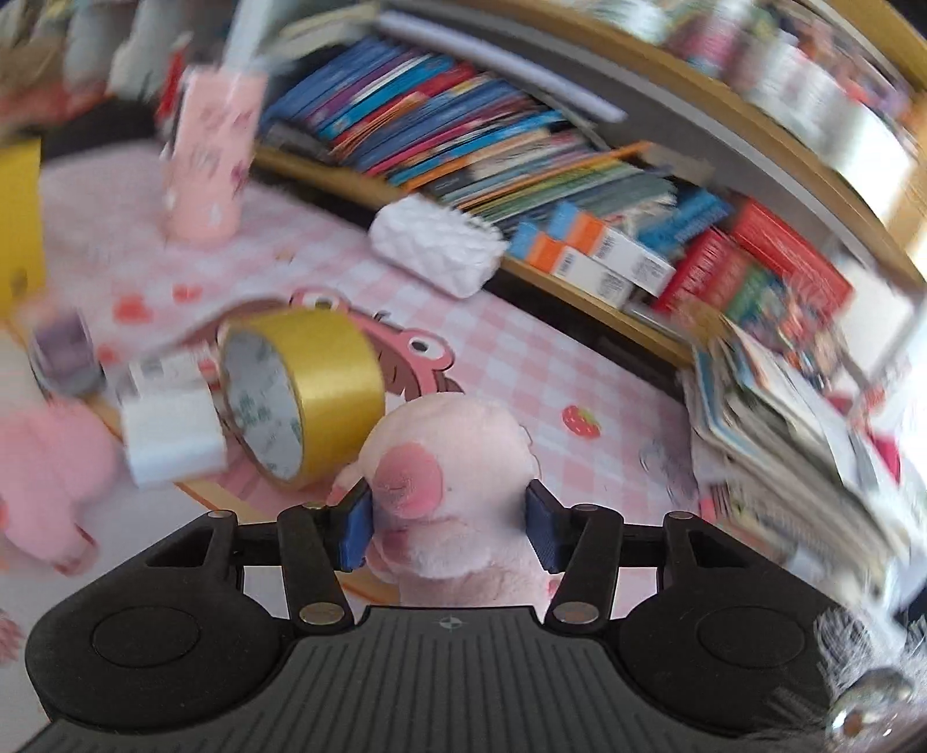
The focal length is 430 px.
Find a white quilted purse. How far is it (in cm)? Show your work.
Location: (445, 247)
Edges: (380, 210), (494, 273)
Size in pixels = √((494 − 380)² + (273 − 210)²) = 130 px
Actual size ≈ 12.9 cm
Depth = focal length × actual size / size in pixels = 430 × 12.9 / 130 = 42.7 cm
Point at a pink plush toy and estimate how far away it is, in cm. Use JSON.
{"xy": [449, 464], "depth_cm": 12.0}
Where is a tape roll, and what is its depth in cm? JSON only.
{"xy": [304, 390], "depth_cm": 15.7}
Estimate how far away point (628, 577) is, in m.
0.238
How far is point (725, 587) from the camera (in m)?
0.055
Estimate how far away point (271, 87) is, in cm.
49.3
